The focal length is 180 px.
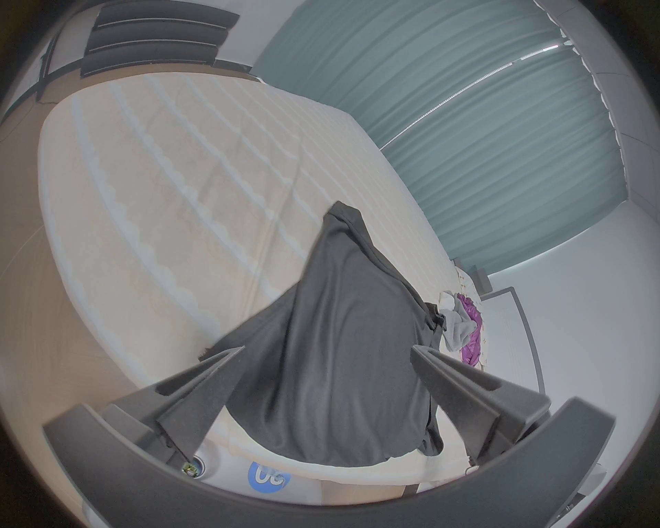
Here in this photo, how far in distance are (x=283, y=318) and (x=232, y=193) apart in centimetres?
16.9

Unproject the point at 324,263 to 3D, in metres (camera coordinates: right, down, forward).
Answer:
(-0.007, -0.001, 0.256)

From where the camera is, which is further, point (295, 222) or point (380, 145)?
point (380, 145)

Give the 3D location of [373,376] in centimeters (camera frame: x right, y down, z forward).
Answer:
(6.8, 17.6, 24.7)

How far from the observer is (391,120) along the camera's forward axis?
116.4 centimetres

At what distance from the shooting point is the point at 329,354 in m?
0.205

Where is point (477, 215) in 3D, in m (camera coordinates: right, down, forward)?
(1.348, -0.441, 1.304)

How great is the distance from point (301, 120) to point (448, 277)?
107.9 cm

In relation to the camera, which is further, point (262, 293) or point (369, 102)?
point (369, 102)

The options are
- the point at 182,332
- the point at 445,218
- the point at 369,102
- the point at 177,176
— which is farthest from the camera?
the point at 445,218

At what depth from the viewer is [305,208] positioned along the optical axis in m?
0.290

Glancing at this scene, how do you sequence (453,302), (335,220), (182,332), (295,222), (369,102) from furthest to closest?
(369,102)
(453,302)
(335,220)
(295,222)
(182,332)

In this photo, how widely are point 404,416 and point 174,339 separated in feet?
1.249

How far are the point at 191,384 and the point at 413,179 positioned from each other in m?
1.741

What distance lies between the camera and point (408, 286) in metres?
0.431

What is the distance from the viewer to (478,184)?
115.9 centimetres

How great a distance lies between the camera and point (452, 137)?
1.047m

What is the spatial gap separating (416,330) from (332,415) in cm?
30.9

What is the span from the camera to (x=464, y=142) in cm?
102.5

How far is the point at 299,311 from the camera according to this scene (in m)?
0.198

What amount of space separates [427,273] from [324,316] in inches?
22.56

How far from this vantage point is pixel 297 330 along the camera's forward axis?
0.188 metres

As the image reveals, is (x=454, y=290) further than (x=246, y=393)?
Yes
